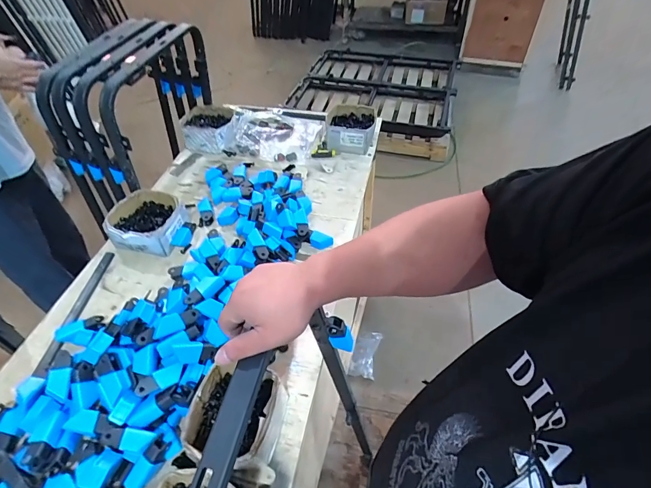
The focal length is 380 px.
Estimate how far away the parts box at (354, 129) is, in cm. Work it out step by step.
Opposite edges: (326, 129), (375, 129)
Physical span ≈ 15.8 cm
Span in the image = 375 − 326 = 49 px
Depth = focal length × physical span ÷ span in the image = 380 × 15.8 ÷ 49 = 122.5 cm
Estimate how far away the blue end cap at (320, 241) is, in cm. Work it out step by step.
Opposite edges: (309, 240), (333, 240)
Physical span ≈ 6.0 cm
Span in the image = 333 − 309 = 24 px
Depth = focal length × physical span ÷ span in the image = 380 × 6.0 ÷ 24 = 95.0 cm
